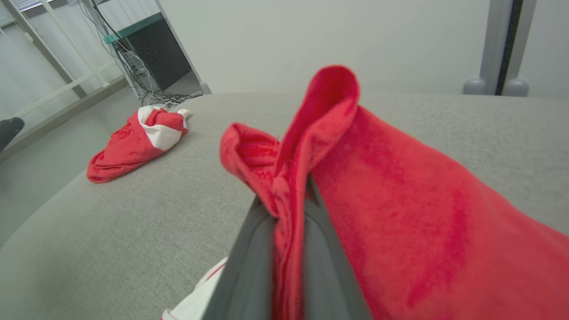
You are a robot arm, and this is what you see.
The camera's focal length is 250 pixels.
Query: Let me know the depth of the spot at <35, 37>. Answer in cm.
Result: 222.5 cm
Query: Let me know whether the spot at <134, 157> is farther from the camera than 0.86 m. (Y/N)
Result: N
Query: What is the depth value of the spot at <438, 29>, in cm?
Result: 46.9 cm
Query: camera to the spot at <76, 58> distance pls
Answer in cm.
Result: 253.1 cm
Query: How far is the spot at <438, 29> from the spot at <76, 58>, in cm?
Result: 334.0 cm
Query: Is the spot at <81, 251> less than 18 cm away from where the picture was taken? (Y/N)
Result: N
